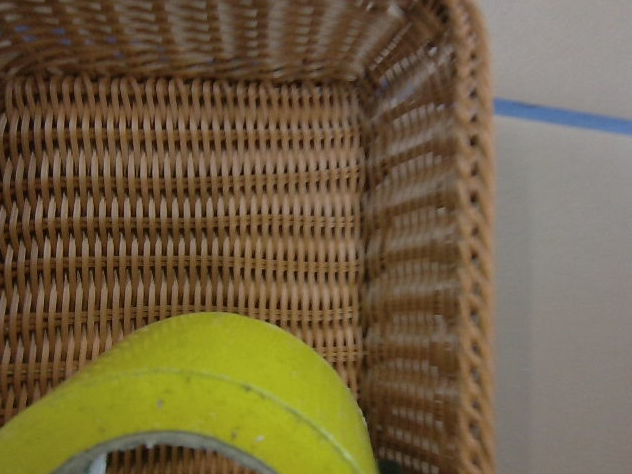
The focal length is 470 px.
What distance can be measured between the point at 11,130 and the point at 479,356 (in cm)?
22.7

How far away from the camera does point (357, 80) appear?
0.238 metres

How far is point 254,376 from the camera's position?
0.359 ft

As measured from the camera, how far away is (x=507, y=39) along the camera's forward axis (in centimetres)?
26.5

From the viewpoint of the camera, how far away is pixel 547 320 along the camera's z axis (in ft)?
0.874

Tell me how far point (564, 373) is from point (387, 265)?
13.2cm

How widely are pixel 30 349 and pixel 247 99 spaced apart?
0.502 feet

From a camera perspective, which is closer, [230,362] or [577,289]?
[230,362]

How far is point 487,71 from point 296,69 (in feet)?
0.293

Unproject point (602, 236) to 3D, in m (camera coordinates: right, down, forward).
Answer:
(0.169, 0.000, 0.275)

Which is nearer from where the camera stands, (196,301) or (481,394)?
(481,394)

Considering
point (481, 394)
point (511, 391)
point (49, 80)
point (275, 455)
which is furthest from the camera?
point (511, 391)

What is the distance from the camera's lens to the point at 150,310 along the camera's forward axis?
21.7 cm

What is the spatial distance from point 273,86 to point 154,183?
7.6 centimetres

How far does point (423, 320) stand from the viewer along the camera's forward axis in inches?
8.20

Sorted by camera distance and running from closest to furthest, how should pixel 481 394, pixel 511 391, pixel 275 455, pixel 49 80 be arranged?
pixel 275 455 → pixel 481 394 → pixel 49 80 → pixel 511 391

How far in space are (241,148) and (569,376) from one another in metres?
0.225

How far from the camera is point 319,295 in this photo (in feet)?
0.770

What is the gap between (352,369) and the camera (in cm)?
23.6

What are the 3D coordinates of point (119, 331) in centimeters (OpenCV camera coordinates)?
(-9.1, 4.4, 21.6)

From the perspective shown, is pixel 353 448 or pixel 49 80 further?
pixel 49 80

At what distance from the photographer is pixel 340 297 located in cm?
23.7

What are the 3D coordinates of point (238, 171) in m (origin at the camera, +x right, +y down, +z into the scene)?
(-0.038, -0.032, 0.227)
